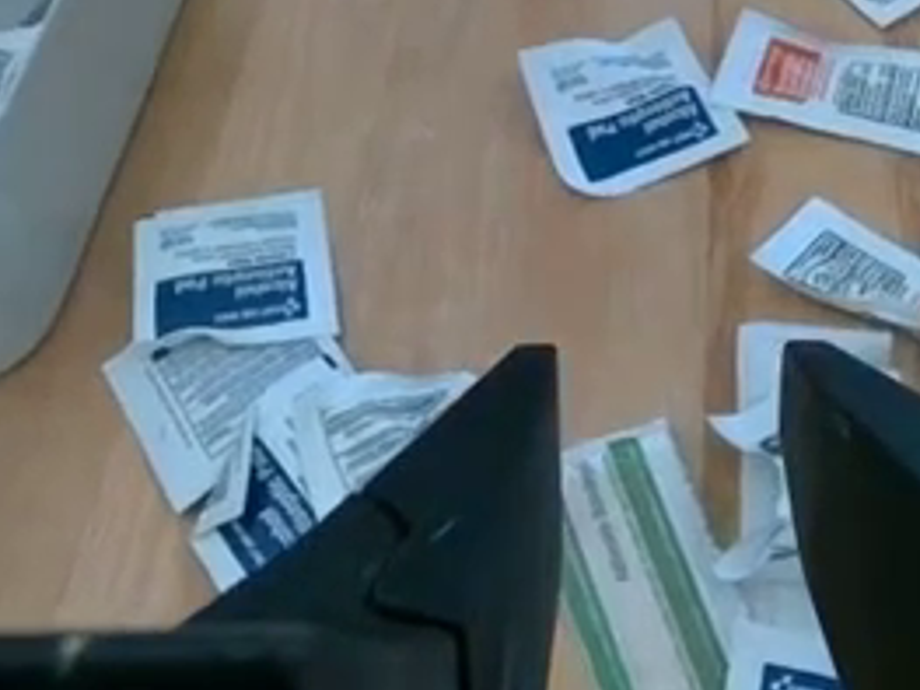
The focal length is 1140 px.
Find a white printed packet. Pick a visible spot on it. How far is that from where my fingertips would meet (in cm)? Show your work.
Where the fingertips would meet: pixel (659, 379), depth: about 11.0 cm
White printed packet: pixel (634, 124), depth: about 30.7 cm
Forward = object depth - fingertip depth = 30.7 - 11.0 = 19.7 cm
Right of the fingertips: about 1.2 cm
Down from the fingertips: about -3.4 cm
Distance = sqrt(forward^2 + right^2 + down^2) = sqrt(19.7^2 + 1.2^2 + (-3.4)^2) = 20.0 cm
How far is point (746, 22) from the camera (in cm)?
32.1
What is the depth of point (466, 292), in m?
0.282
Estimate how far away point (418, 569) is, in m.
0.064
